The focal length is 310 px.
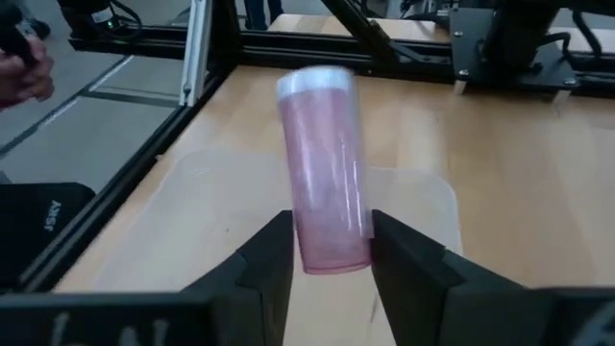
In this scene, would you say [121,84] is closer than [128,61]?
Yes

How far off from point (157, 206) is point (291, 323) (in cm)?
15.9

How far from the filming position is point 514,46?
33.8 cm

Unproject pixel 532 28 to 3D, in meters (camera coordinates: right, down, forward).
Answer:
(0.236, -0.149, 0.321)

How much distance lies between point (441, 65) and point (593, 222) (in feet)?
0.728

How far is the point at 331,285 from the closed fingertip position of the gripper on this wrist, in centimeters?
12.4

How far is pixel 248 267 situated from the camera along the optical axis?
2.58 inches

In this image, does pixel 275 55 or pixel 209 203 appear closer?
pixel 209 203

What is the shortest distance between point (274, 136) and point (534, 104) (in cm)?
29.1

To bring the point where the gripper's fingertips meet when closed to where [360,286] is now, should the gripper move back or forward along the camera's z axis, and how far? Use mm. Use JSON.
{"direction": "forward", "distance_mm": 106}

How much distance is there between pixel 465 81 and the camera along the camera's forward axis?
351mm

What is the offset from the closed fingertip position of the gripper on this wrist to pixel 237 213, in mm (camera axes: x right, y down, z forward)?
(-69, 17, 155)

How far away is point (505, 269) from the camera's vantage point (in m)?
0.218

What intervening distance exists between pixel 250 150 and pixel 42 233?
0.468m

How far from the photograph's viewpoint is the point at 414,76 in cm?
38.5

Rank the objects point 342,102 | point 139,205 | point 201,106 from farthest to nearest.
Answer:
point 201,106
point 139,205
point 342,102

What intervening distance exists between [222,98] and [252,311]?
0.368 metres

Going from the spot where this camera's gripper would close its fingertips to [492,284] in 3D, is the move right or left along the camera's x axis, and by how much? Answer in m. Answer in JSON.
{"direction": "right", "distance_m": 0.025}

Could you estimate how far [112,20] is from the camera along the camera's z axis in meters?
0.489

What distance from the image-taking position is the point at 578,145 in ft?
0.969

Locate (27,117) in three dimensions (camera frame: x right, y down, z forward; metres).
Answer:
(-1.481, -0.285, 1.630)

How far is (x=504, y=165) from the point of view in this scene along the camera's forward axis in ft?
0.932

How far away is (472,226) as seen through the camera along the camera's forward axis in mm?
243

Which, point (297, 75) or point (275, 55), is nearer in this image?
point (297, 75)

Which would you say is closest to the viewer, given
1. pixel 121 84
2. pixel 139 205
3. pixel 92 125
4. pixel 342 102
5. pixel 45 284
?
pixel 342 102

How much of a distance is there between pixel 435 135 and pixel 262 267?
29.6 centimetres

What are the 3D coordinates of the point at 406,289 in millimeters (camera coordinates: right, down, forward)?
(25, 29, 76)
